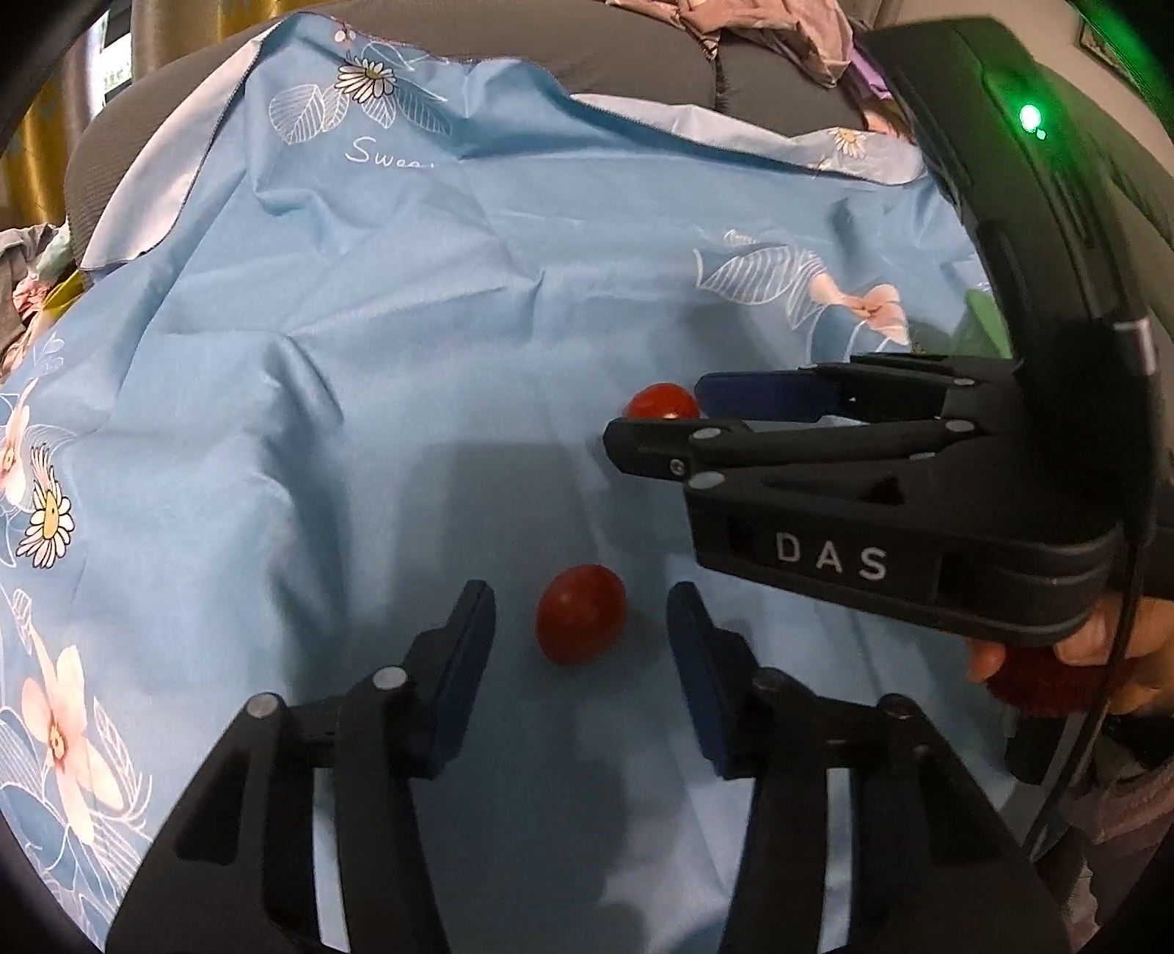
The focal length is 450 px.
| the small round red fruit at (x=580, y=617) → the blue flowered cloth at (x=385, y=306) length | 13.8 centimetres |
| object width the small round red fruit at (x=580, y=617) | 2.5 centimetres |
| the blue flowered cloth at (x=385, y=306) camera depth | 15.7 centimetres |
